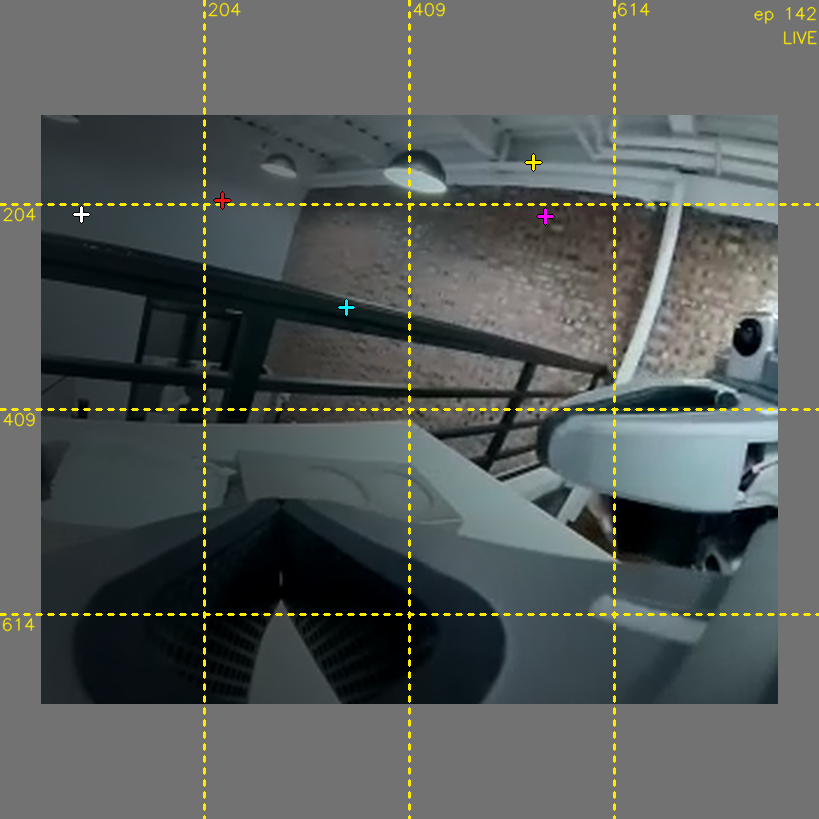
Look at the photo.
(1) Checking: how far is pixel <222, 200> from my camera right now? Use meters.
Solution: about 4.57 meters
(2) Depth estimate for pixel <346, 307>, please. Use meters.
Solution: about 0.78 meters
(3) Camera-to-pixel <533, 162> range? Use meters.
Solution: about 3.05 meters
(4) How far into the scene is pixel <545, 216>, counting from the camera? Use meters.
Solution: about 3.23 meters
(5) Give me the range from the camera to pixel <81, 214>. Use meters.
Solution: about 3.02 meters
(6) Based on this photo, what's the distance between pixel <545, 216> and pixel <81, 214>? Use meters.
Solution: about 5.98 meters
